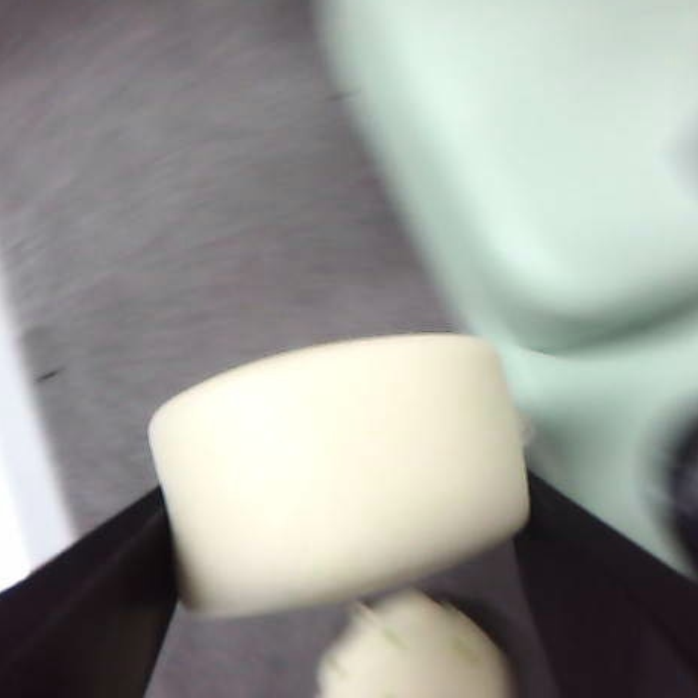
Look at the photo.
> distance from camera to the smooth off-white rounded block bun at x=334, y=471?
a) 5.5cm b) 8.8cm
b
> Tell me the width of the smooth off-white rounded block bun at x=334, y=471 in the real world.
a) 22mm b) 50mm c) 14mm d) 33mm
d
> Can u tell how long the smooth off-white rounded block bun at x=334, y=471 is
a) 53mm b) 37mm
a
